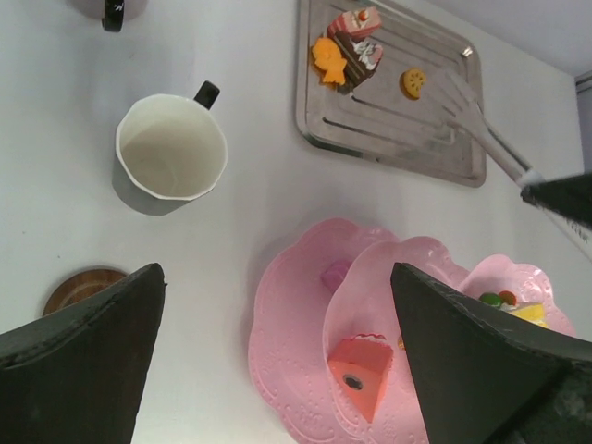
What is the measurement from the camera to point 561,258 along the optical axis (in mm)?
731

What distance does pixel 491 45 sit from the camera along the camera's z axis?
2.373 ft

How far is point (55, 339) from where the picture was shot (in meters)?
0.078

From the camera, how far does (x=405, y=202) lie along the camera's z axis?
56.0 centimetres

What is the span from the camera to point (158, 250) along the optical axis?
0.385 metres

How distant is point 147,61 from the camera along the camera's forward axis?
16.07 inches

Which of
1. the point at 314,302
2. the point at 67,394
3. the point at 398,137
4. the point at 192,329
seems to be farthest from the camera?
the point at 398,137

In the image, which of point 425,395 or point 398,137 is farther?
point 398,137

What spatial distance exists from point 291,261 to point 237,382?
5.40 inches

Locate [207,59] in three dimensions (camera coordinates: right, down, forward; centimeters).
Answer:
(-10.0, -18.2, 44.3)

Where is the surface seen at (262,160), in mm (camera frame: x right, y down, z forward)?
(-39, -71, 458)

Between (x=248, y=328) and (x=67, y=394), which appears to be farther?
(x=248, y=328)

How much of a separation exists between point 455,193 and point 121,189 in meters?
0.484

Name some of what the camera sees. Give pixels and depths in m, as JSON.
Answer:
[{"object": "pink slice", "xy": [358, 23], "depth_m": 0.513}, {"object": "small round biscuit", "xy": [413, 83], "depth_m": 0.592}]

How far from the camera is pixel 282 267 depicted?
429 mm

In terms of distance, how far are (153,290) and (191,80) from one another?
0.353 m

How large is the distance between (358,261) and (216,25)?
0.316 meters

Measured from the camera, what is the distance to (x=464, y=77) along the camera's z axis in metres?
0.669
